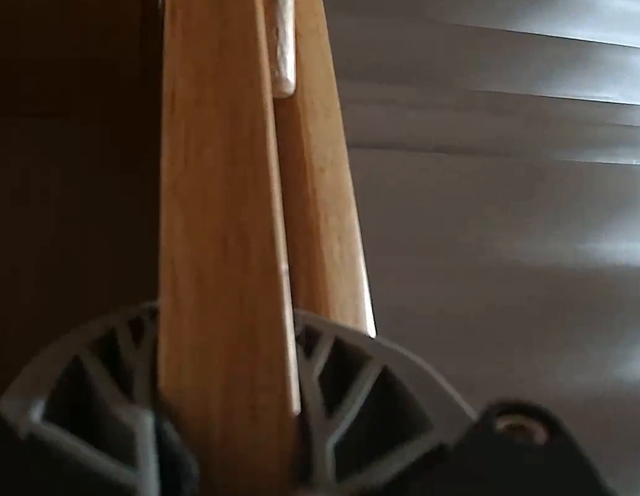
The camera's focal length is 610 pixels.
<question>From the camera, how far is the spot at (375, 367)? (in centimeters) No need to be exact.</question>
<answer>roughly 10 centimeters</answer>
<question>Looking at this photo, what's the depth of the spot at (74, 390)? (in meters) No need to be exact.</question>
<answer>roughly 0.09 meters</answer>
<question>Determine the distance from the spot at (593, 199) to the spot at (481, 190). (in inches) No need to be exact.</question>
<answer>roughly 12 inches</answer>
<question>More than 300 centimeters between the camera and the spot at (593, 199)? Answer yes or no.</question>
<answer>no</answer>
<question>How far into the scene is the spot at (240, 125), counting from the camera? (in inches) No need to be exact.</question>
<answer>roughly 4 inches</answer>
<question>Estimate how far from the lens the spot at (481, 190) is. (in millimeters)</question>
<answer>roughly 1326 millimeters</answer>
